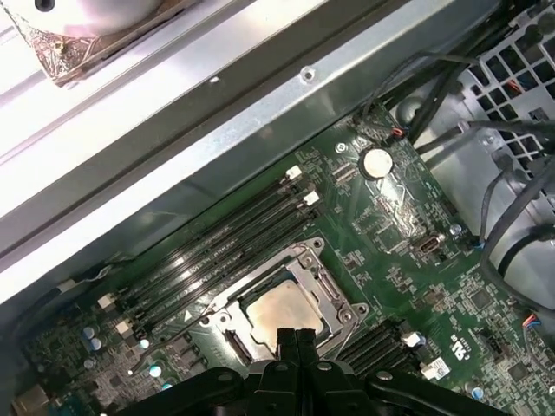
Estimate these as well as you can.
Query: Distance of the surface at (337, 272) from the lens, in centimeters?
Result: 24.1 cm or so.
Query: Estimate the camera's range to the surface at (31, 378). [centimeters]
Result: 21.4 cm or so.
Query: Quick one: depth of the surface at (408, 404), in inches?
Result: Estimated at 3.9 in.
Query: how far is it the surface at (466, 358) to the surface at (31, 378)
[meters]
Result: Somewhere around 0.291 m.
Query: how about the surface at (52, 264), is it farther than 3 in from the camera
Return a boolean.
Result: true
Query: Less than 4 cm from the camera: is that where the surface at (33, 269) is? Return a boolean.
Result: false
